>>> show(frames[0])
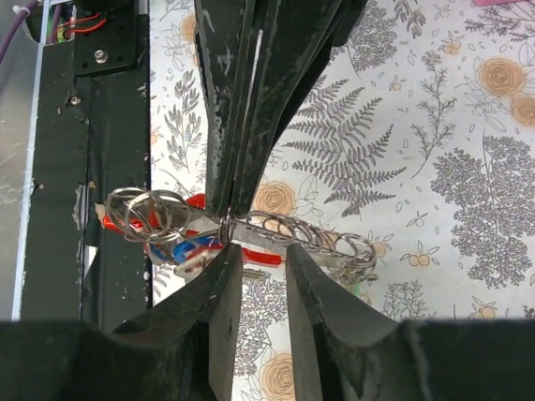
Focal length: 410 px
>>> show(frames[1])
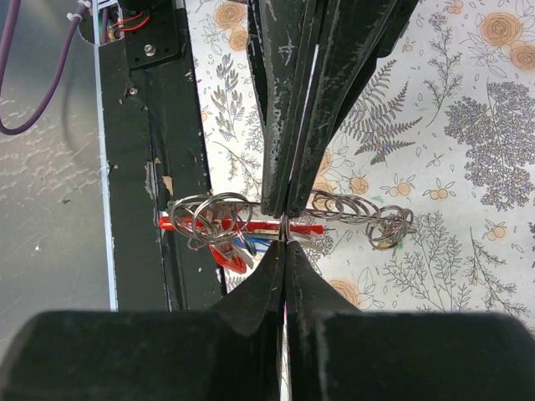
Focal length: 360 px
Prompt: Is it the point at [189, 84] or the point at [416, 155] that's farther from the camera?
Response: the point at [189, 84]

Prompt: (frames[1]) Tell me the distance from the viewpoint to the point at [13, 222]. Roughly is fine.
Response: 0.45 m

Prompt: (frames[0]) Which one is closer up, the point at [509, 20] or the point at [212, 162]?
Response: the point at [212, 162]

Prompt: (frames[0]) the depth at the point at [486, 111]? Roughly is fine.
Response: 0.36 m

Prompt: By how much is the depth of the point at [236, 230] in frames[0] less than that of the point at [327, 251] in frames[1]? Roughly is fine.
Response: 0.20 m

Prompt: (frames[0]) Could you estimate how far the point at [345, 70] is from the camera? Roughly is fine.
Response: 0.39 m

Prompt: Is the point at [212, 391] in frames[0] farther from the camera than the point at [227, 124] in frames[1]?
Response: no

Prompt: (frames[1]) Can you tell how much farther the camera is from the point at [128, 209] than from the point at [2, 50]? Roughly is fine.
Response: 0.09 m

